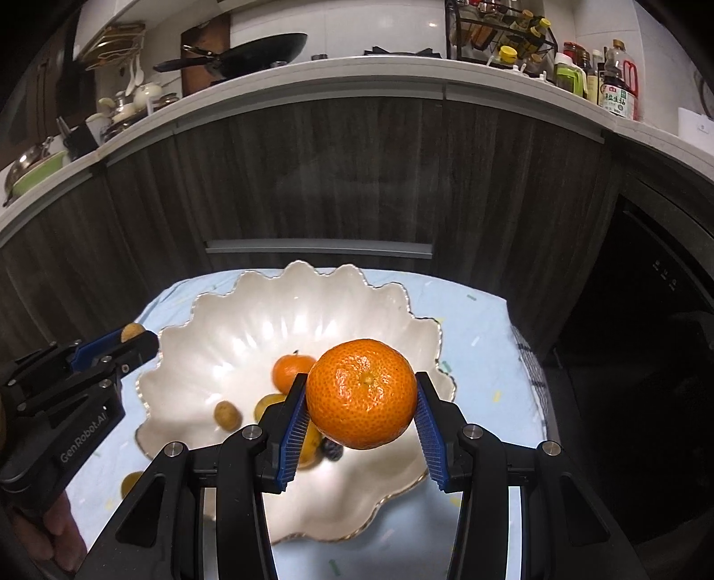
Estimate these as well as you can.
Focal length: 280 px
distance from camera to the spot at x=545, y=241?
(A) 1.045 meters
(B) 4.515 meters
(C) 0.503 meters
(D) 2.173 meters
C
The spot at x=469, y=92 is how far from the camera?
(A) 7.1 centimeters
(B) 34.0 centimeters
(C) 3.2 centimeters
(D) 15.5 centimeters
B
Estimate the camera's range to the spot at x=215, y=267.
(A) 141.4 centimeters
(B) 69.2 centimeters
B
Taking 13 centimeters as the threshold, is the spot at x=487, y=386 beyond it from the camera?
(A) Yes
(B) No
A
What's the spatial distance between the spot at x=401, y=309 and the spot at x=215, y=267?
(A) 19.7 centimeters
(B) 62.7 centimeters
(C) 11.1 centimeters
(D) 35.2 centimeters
B
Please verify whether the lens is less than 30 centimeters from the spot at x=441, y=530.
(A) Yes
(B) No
A
